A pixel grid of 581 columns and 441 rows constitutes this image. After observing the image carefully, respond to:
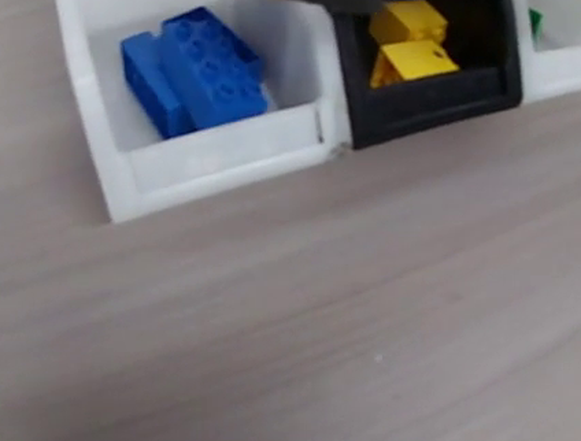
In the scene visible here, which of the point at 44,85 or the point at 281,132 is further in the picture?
the point at 44,85

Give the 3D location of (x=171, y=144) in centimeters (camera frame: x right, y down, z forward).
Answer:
(-5.2, -3.4, 25.1)

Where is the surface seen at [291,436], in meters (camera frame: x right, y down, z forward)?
(0.001, 0.090, 0.229)

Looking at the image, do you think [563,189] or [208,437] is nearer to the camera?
[208,437]

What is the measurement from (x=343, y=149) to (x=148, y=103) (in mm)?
108

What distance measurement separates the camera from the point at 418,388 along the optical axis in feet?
0.809

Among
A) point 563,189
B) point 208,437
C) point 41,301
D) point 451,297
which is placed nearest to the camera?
point 208,437

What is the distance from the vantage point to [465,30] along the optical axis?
33.3 cm

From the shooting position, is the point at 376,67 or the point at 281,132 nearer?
the point at 281,132

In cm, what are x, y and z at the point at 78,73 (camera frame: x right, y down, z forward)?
(-8.9, -6.3, 22.6)

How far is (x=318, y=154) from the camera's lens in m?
0.274

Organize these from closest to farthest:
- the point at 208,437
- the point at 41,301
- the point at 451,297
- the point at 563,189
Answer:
the point at 208,437 < the point at 41,301 < the point at 451,297 < the point at 563,189

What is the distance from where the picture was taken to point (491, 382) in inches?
9.86

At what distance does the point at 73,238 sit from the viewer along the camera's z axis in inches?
10.59

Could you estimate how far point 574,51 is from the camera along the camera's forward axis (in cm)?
32.9

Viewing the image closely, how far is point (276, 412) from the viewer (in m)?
0.234

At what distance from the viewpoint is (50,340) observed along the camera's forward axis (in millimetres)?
239

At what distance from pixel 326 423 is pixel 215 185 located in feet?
0.383

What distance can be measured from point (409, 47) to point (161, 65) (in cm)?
14.3

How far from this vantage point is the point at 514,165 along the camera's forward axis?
326mm

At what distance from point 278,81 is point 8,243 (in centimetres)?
17.0

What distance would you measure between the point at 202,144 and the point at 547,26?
1.027 feet

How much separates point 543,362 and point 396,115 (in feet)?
0.478
